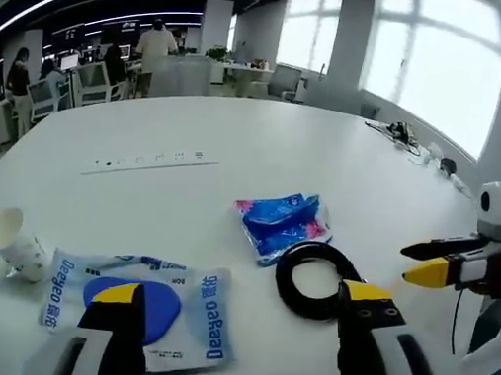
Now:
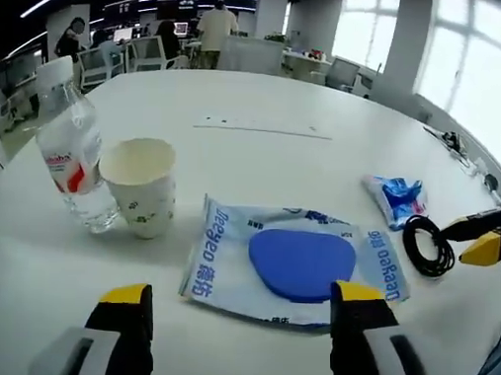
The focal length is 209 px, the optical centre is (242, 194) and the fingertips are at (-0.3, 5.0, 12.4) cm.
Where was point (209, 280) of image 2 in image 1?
[56, 316]
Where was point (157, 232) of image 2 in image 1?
[38, 277]
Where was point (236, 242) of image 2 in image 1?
[75, 287]
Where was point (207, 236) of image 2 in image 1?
[53, 283]
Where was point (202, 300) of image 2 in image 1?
[51, 330]
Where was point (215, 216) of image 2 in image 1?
[61, 266]
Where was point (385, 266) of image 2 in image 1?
[212, 320]
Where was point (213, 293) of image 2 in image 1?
[57, 326]
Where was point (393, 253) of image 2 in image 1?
[224, 304]
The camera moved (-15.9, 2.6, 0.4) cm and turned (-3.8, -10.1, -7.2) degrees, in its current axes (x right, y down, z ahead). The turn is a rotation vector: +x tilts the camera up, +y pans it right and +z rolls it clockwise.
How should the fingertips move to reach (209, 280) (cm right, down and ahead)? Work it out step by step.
In image 1: (56, 316)
Lens distortion: too large to triangulate
Estimated depth ≈ 16.0 cm
Right of the camera ≈ -2.7 cm
Down from the camera ≈ 7.1 cm
From the fingertips = (right, down, depth) - fingertips = (-2.7, 7.1, 16.0) - (-0.3, 5.0, 12.4) = (-2.4, 2.1, 3.6) cm
Would the fingertips close on that exact spot? no
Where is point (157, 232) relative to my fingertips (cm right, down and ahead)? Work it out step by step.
In image 1: (38, 277)
Lens distortion: too large to triangulate
Estimated depth ≈ 18.9 cm
Right of the camera ≈ -8.2 cm
Down from the camera ≈ 3.7 cm
From the fingertips = (right, down, depth) - fingertips = (-8.2, 3.7, 18.9) - (-0.3, 5.0, 12.4) = (-7.9, -1.3, 6.5) cm
Would the fingertips close on that exact spot? no
